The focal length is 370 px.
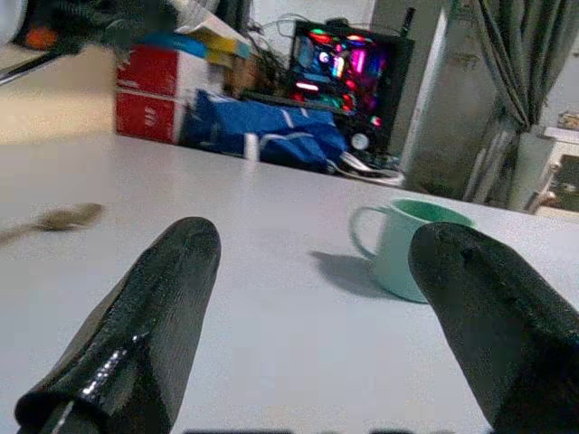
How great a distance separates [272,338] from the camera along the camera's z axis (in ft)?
0.829

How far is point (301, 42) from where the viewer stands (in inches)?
50.10

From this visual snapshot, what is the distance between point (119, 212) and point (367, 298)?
28.3cm

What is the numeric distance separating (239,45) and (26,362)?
94.4cm

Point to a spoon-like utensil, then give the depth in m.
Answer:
(59, 217), 0.358 m

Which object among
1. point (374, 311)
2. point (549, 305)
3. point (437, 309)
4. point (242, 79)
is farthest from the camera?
point (242, 79)

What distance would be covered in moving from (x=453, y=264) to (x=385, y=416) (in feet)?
0.528

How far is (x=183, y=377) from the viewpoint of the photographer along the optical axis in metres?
0.076

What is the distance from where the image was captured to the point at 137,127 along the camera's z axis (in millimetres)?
867

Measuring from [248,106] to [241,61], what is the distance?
39.0 centimetres

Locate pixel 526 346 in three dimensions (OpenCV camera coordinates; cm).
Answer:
(4.1, 2.3, 6.3)

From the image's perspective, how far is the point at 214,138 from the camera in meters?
0.847

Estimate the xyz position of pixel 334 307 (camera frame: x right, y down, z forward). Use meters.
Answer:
(0.038, 0.079, 0.304)

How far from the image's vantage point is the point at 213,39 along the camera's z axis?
924mm

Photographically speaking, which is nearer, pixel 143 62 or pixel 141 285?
pixel 141 285

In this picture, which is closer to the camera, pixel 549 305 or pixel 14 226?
pixel 549 305

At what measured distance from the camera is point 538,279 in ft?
0.223

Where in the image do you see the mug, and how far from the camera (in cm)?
(391, 250), 33.9 cm

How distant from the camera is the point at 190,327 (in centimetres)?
7.8
